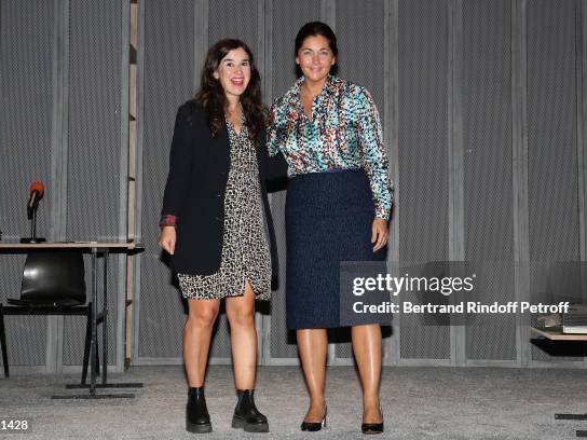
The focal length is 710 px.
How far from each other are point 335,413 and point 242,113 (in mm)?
1429

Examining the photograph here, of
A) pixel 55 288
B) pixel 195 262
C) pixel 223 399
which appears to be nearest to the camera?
pixel 195 262

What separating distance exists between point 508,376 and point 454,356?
504 millimetres

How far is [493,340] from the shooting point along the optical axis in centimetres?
496

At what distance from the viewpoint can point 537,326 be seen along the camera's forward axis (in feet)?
11.1

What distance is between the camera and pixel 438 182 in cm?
503

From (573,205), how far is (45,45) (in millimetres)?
3804

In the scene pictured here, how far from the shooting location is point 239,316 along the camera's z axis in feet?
9.38

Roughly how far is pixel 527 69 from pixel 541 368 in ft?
6.90

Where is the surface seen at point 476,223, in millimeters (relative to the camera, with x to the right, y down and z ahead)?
(1294, 27, 5021)

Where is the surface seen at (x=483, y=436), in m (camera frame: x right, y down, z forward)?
(0.75, 0.86, 2.81)

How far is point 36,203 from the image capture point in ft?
14.6

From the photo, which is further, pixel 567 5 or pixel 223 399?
pixel 567 5

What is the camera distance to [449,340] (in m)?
4.97

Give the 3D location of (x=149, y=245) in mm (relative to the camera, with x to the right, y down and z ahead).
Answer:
(-1025, 180, 5005)

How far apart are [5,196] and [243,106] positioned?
238 centimetres

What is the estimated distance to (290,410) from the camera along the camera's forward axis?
337cm

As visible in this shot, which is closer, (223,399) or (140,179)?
(223,399)

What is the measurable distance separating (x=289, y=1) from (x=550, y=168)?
2.21 meters

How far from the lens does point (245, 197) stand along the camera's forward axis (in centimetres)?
288

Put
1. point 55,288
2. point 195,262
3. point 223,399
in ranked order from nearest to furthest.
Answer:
point 195,262, point 223,399, point 55,288

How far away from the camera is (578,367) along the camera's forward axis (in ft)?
16.1

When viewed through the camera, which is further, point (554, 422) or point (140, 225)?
point (140, 225)
